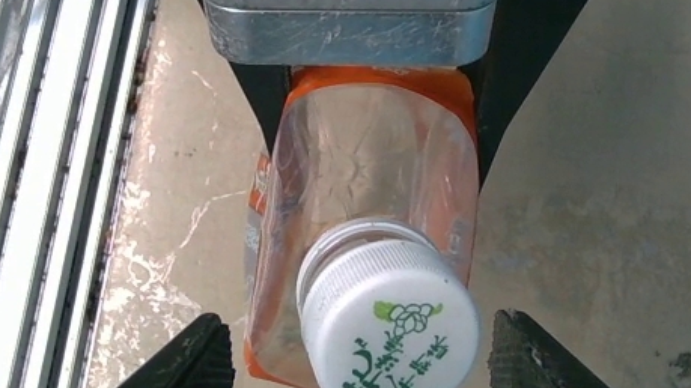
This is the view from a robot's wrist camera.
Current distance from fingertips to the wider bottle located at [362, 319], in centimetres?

0.4

